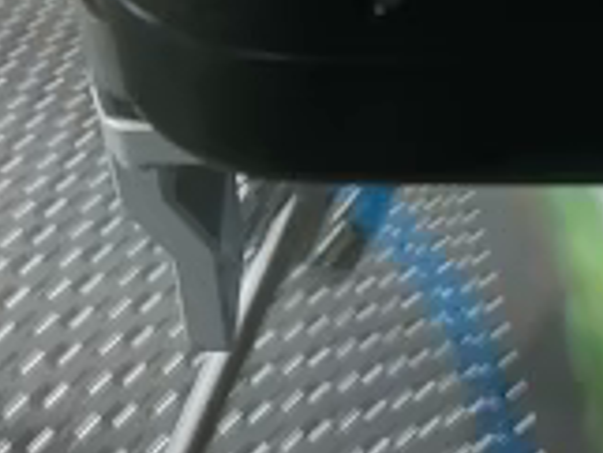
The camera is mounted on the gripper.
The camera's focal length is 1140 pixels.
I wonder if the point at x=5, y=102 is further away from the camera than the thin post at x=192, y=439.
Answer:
Yes
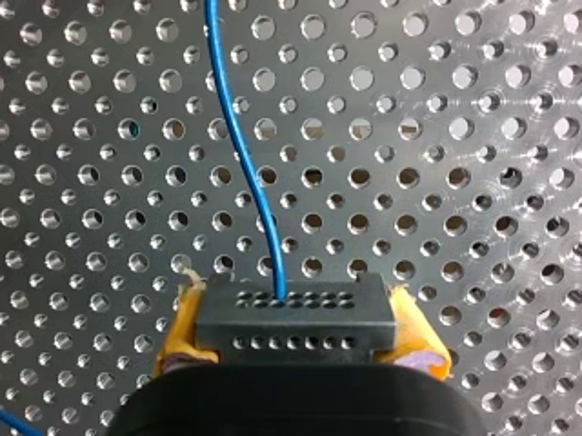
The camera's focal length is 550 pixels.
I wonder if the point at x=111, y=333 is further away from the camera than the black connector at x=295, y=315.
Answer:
Yes
